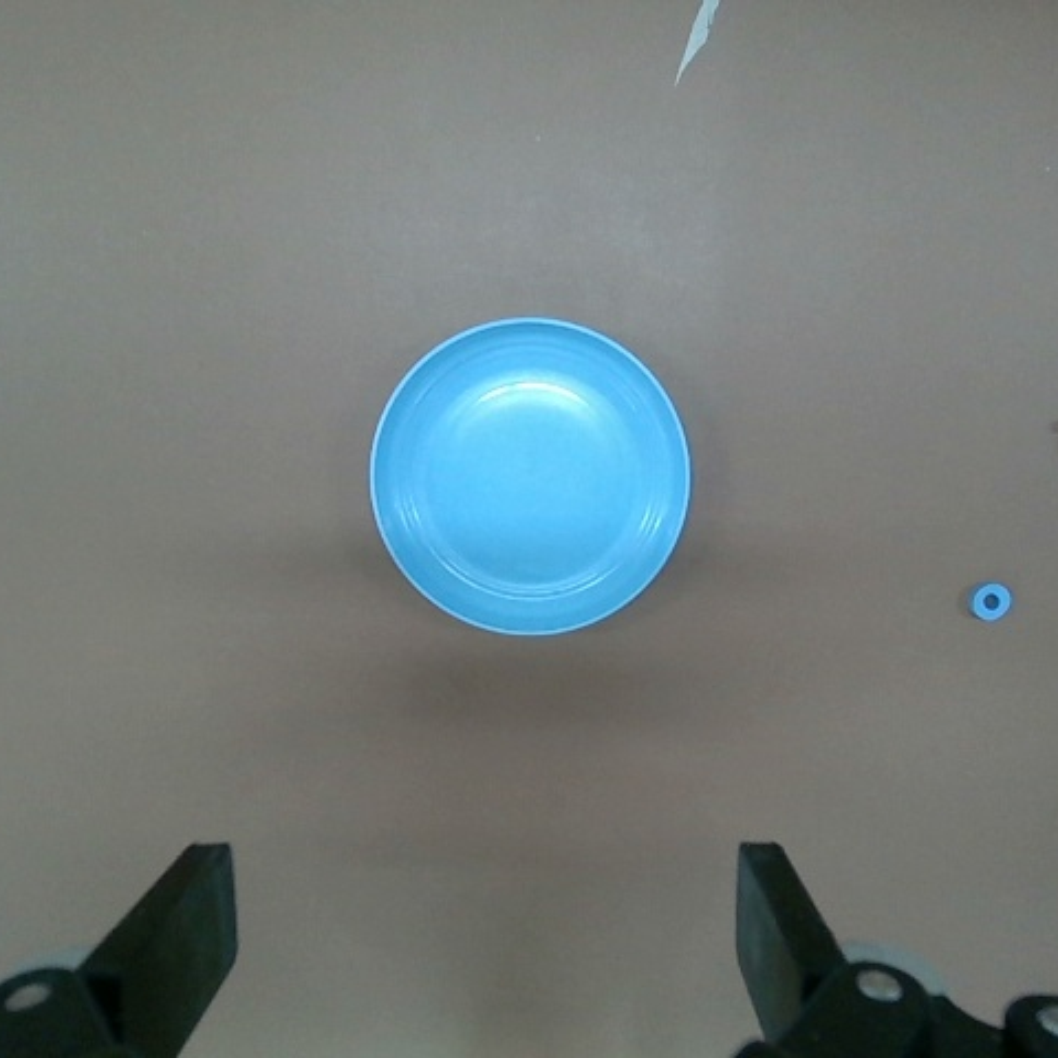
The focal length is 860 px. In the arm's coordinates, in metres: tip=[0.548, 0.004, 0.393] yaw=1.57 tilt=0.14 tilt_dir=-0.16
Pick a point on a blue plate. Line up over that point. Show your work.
Blue plate: pixel (527, 463)
Going straight down, the gripper lands at: (538, 501)
Error right in the image ≈ -0.007 m
Error up in the image ≈ 0.024 m
Image right, in the arm's axes = (cos(yaw), sin(yaw)) = (cos(1.57), sin(1.57)) = (0.001, 1.000)
Image up, in the arm's axes = (-sin(yaw), cos(yaw)) = (-1.000, 0.001)
Move = error right * image right + error up * image up = -0.007 * (0.001, 1.000) + 0.024 * (-1.000, 0.001) = (-0.024, -0.007) m
New position = tip + move = (0.548, 0.004) + (-0.024, -0.007) = (0.524, -0.003) m
Length of the move = sqrt((-0.024)^2 + (-0.007)^2) = 0.025 m
Lined up before the move (within 0.02 m)? 0.025 >= 0.02, so no
